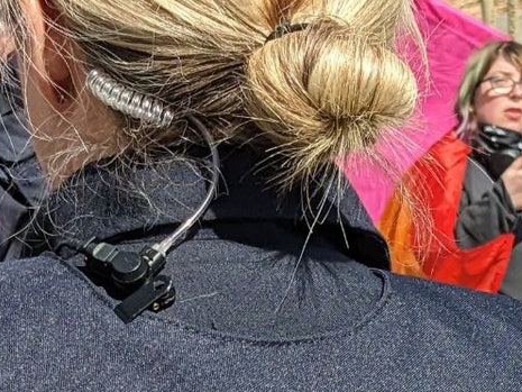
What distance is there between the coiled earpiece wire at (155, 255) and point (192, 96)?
~8.1 centimetres
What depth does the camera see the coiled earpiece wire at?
Close to 104.1 centimetres.
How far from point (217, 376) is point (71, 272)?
8.6 centimetres or so.
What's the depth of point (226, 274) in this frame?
Roughly 106.6 centimetres from the viewpoint.
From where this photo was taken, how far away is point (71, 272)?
That's 104.4 centimetres.
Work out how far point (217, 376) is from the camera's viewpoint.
It's roughly 102.8 centimetres from the lens.
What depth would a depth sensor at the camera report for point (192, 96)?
About 106.0 centimetres from the camera.
